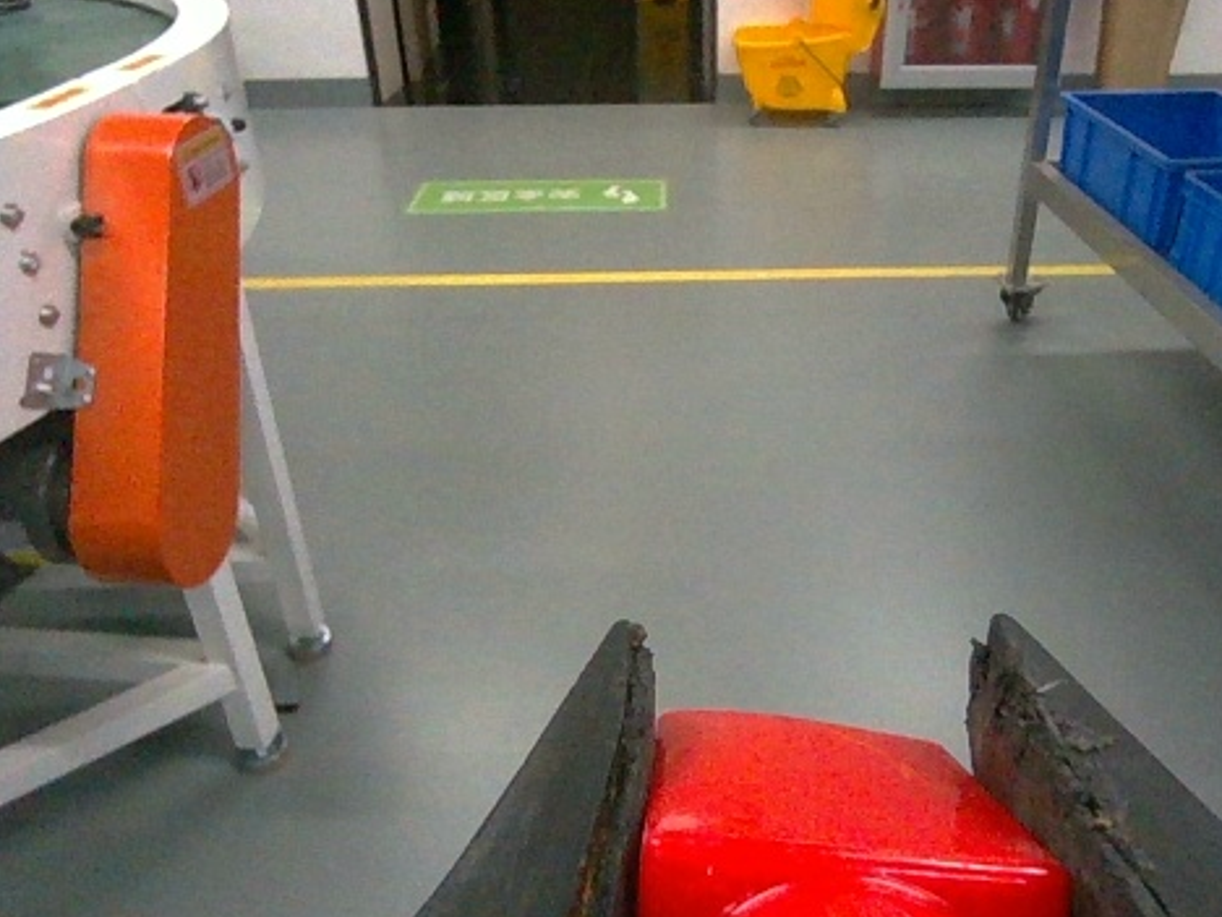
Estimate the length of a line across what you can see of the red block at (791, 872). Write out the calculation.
Physical size ≈ 2.9 cm
Edges: (641, 867), (1066, 882)
Apparent size = √((1066 − 641)² + (882 − 867)²) = 425 px
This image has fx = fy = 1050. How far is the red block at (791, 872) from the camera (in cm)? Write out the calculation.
Depth = focal length × physical size / apparent size = 1050 × 2.9 / 425 = 7.2 cm
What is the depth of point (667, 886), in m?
0.067
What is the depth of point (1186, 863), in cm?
6.8
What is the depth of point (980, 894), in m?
0.075
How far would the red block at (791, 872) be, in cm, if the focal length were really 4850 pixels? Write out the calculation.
Depth = focal length × physical size / apparent size = 4850 × 2.9 / 425 = 33.1 cm
